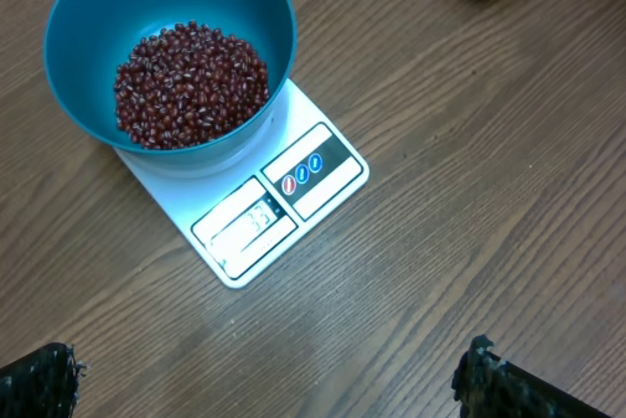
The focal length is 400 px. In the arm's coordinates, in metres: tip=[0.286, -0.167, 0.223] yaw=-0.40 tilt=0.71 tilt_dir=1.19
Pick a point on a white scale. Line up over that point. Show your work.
White scale: at (247, 202)
Spot straight below the gripper: (274, 339)
Gap right in the image: about -0.023 m
Gap up in the image: about 0.108 m
Image right, in the arm's axes = (cos(yaw), sin(yaw)) = (cos(-0.40), sin(-0.40)) = (0.921, -0.389)
Image up, in the arm's axes = (-sin(yaw), cos(yaw)) = (0.389, 0.921)
Move = gap right * image right + gap up * image up = -0.023 * (0.921, -0.389) + 0.108 * (0.389, 0.921) = (0.021, 0.108) m
Target = tip + move = (0.286, -0.167) + (0.021, 0.108) = (0.307, -0.059) m
Distance to move = sqrt(0.021^2 + 0.108^2) = 0.110 m
Lined up already (within 0.02 m)? 0.110 >= 0.02, so no
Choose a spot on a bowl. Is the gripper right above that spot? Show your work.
Bowl: at (94, 31)
Spot straight below the gripper: (274, 339)
Gap right in the image: about -0.137 m
Gap up in the image: about 0.226 m
Image right, in the arm's axes = (cos(yaw), sin(yaw)) = (cos(-0.40), sin(-0.40)) = (0.921, -0.389)
Image up, in the arm's axes = (-sin(yaw), cos(yaw)) = (0.389, 0.921)
Move = gap right * image right + gap up * image up = -0.137 * (0.921, -0.389) + 0.226 * (0.389, 0.921) = (-0.038, 0.261) m
Target = tip + move = (0.286, -0.167) + (-0.038, 0.261) = (0.248, 0.094) m
Distance to move = sqrt((-0.038)^2 + 0.261^2) = 0.264 m
Lined up (within 0.02 m)? 0.264 >= 0.02, so no
